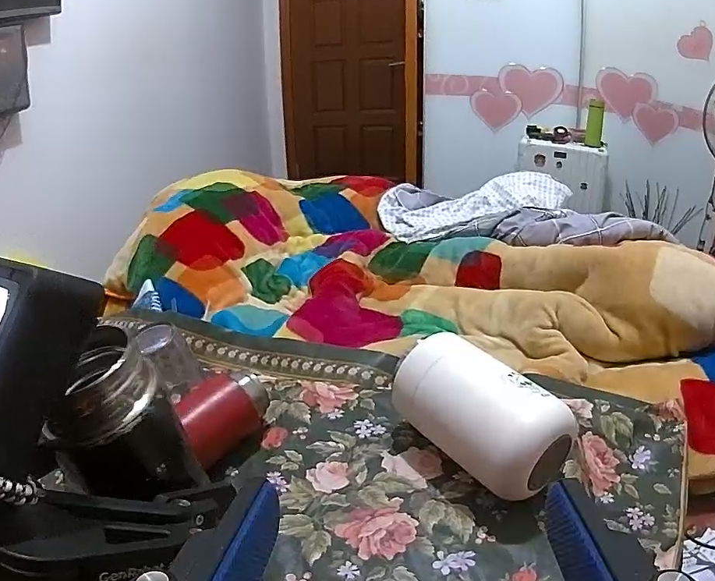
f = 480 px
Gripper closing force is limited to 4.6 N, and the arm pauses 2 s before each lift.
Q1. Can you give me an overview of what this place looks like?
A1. It looks like a bedroom, with a colourful patchwork-style blanket spread over a bed and a brown wooden door behind it. In front is a surface with a dark floral cover, holding several containers, including a white one lying on its side. Dark gripper fingers with blue inner sides reach in from the bottom edge.

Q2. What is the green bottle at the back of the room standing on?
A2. A white suitcase-like case

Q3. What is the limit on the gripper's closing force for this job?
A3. The gripper's closing force is limited to 4.6 N.

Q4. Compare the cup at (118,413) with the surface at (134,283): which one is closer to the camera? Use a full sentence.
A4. In the comparison between the cup at (118,413) and the surface at (134,283), the closer to the camera is the cup at (118,413).

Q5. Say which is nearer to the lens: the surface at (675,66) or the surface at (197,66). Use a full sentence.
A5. Comparing the surface at (675,66) and the surface at (197,66), the smaller distance from the camera belongs to the surface at (675,66).

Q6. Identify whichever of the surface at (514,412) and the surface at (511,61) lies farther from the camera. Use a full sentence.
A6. Comparing the surface at (514,412) with the surface at (511,61), the object at greater depth is the surface at (511,61).

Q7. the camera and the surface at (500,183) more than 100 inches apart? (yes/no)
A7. No

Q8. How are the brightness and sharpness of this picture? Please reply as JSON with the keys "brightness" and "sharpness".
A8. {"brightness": "well lit overall", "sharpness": "mostly clear, with slightly soft detail"}

